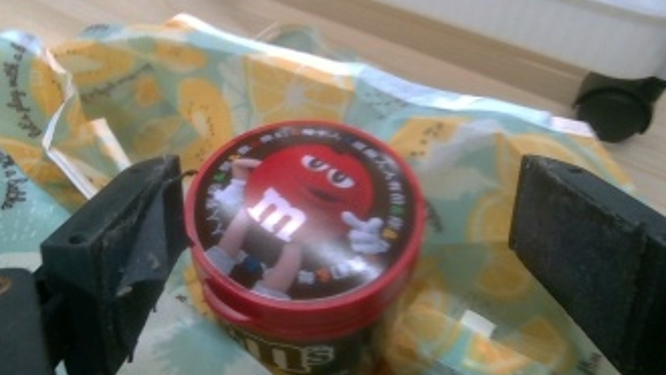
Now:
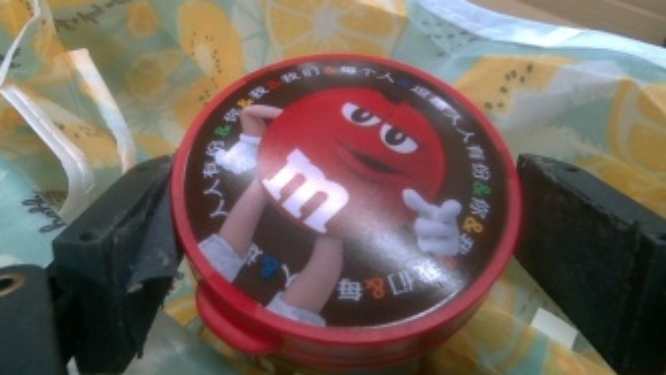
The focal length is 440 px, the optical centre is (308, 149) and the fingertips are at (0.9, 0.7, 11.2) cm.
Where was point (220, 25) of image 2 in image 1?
[213, 97]
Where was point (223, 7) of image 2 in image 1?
[215, 84]
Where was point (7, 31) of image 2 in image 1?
[39, 106]
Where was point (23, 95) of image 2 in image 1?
[62, 155]
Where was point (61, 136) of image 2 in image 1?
[91, 186]
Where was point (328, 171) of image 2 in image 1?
[291, 201]
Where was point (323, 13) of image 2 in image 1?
[292, 89]
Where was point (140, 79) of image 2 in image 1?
[145, 141]
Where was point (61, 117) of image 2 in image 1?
[89, 172]
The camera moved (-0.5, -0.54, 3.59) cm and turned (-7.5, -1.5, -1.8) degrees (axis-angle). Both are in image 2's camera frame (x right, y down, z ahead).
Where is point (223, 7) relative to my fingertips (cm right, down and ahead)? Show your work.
Same point in image 1: (215, 84)
Lens distortion: small, but there's too little parallax to triangulate reliably
Depth by eye ≈ 13.8 cm
Right of the camera = (x - centre x) * depth / focal length = (223 - 308) * 13.8 / 440 = -2.7 cm
Down from the camera = (y - centre y) * depth / focal length = (7 - 149) * 13.8 / 440 = -4.5 cm
Offset = (right, down, depth) - fingertips = (-2.7, -4.5, 13.8) - (0.9, 0.7, 11.2) = (-3.6, -5.2, 2.6) cm
Between the fingers? no
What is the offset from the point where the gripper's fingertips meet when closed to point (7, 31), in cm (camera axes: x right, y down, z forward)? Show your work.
Same point in image 1: (39, 106)
Lens distortion: small
Without the rotation = (39, 106) rotated by (7.5, 1.5, 1.8) degrees = (51, 40)
Parallax in x = 51 - 7 = 44 px
Pixels from centre = 51 - 308 = -257 px
Depth = (focal length * move right - pixels from centre * move ahead) / parallax = (440 * (-0.5) - (-257) * 3.59) / 44 = (-220 - (-922.63)) / 44 = 702.63 / 44 = 16.0 cm
Right of the camera ≈ -11.1 cm
Down from the camera ≈ -4.3 cm
Offset = (right, down, depth) - fingertips = (-11.1, -4.3, 16.0) - (0.9, 0.7, 11.2) = (-12.0, -5.0, 4.8) cm
Between the fingers? no
